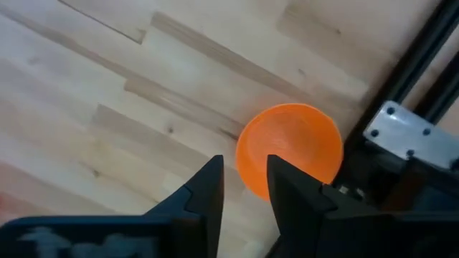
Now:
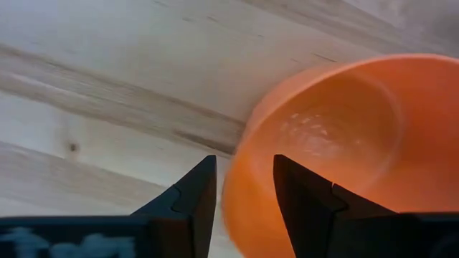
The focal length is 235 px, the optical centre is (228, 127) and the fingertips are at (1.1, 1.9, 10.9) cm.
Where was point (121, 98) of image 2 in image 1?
[198, 110]
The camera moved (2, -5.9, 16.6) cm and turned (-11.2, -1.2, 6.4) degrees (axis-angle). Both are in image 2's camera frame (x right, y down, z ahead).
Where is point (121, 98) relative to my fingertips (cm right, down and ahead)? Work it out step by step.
Match in image 1: (198, 110)
Lens distortion: small
Corrected for the turn = (198, 110) rotated by (11.2, 1.2, -6.4) degrees = (198, 66)
Parallax in x = 198 - 121 = 77 px
Pixels from centre = 198 - 228 = -30 px
Depth = (focal length * move right - pixels from centre * move ahead) / parallax = (235 * 2 - (-30) * 16.6) / 77 = (470 - (-498)) / 77 = 968 / 77 = 12.6 cm
Right of the camera = (x - centre x) * depth / focal length = (121 - 228) * 12.6 / 235 = -5.7 cm
Down from the camera = (y - centre y) * depth / focal length = (98 - 127) * 12.6 / 235 = -1.6 cm
From the fingertips = (right, down, depth) - fingertips = (-5.7, -1.6, 12.6) - (1.1, 1.9, 10.9) = (-6.8, -3.5, 1.7) cm
Between the fingers? no
